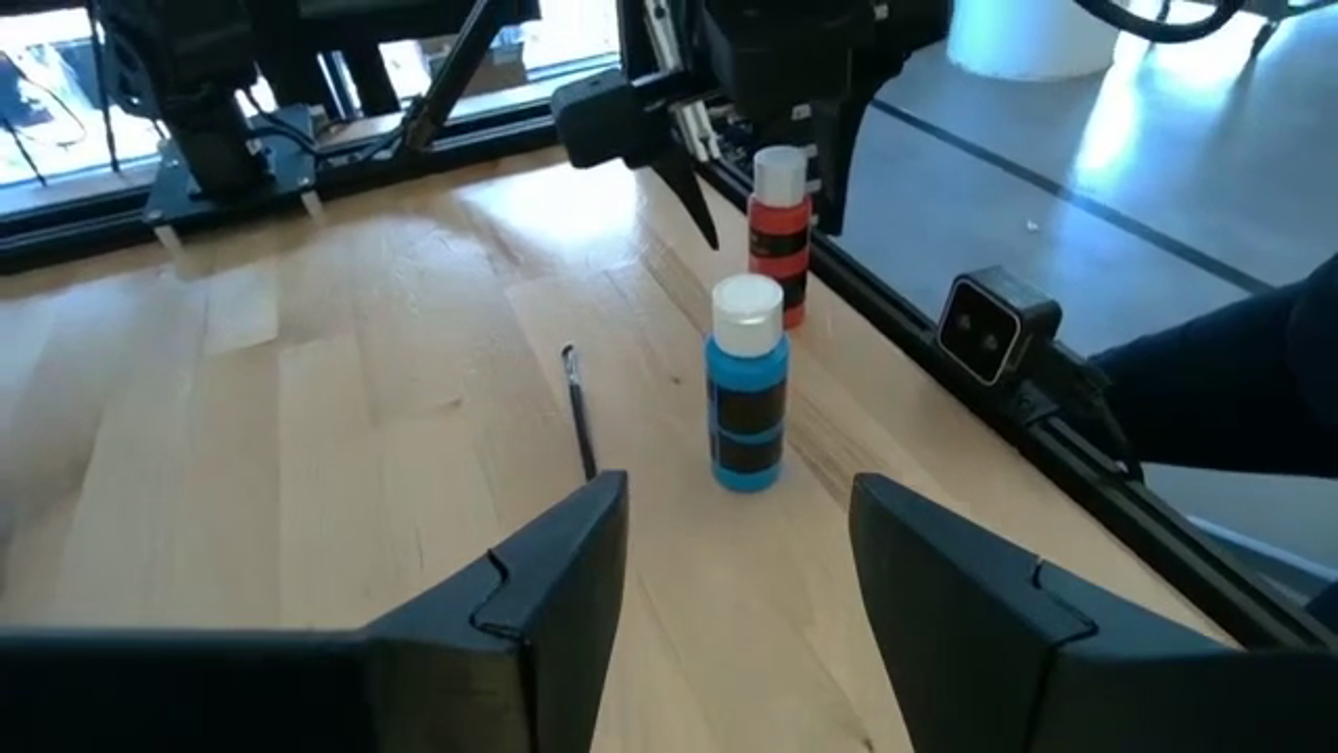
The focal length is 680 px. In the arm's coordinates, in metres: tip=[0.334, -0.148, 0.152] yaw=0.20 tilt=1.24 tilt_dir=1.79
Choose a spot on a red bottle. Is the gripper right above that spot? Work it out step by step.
Red bottle: pixel (780, 212)
Going straight down, the gripper lands: below the picture
Gap right in the picture ≈ 0.040 m
Gap up in the picture ≈ 0.257 m
Picture right, in the arm's axes = (cos(yaw), sin(yaw)) = (cos(0.20), sin(0.20)) = (0.980, 0.199)
Picture up, in the arm's axes = (-sin(yaw), cos(yaw)) = (-0.199, 0.980)
Move = gap right × picture right + gap up × picture up = 0.040 × (0.980, 0.199) + 0.257 × (-0.199, 0.980) = (-0.012, 0.260) m
Target = tip + move = (0.334, -0.148) + (-0.012, 0.260) = (0.322, 0.112) m
Length of the move = √((-0.012)² + 0.260²) = 0.260 m
Lined up (within 0.02 m)? 0.260 ≥ 0.02, so no
